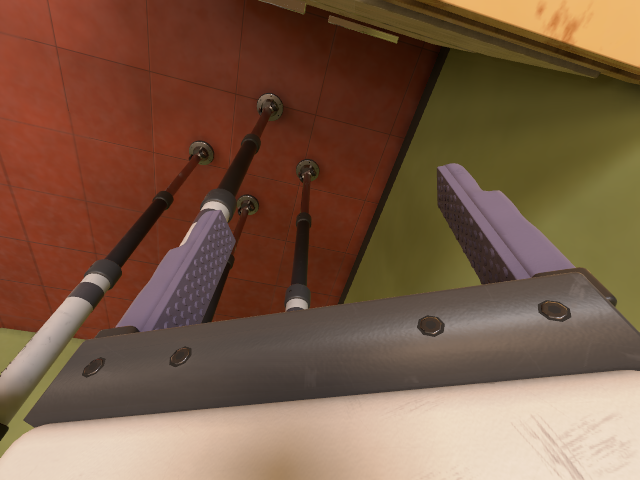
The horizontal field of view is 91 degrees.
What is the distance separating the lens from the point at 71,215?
1439 millimetres

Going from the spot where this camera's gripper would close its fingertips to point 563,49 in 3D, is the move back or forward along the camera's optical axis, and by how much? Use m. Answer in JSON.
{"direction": "forward", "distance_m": 0.199}

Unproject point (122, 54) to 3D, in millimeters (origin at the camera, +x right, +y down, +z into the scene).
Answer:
(-674, -633, 1080)

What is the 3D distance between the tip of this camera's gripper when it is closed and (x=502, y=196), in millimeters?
73

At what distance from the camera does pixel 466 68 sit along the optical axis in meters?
0.874

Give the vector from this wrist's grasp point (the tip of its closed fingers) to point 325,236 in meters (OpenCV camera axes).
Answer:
(0.023, -0.001, 1.363)

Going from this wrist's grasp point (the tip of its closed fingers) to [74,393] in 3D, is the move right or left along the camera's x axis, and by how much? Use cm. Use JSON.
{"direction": "left", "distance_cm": 5.3}

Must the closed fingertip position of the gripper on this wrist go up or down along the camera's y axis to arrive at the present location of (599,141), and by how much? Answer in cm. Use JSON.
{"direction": "up", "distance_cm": 12.5}

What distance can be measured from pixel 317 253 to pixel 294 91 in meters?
0.744

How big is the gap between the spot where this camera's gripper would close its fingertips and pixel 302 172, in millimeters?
1165

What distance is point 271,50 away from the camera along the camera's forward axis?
1076mm

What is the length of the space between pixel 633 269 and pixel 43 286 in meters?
2.274

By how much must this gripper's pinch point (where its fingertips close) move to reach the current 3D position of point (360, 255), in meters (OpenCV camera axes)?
(0.191, 0.090, 1.370)

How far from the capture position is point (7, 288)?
66.65 inches

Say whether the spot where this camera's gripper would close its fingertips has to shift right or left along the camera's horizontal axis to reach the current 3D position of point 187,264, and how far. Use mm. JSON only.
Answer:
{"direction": "left", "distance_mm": 54}

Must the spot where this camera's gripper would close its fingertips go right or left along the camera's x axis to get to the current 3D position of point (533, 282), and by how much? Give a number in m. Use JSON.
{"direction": "right", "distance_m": 0.037}

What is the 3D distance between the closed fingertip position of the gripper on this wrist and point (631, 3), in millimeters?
376

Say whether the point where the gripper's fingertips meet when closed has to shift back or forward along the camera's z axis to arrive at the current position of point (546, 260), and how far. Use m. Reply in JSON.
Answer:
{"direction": "back", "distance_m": 0.072}

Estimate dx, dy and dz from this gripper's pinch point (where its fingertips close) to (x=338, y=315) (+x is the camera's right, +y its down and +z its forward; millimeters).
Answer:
(0, 31, -87)

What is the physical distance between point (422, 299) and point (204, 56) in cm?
127.6
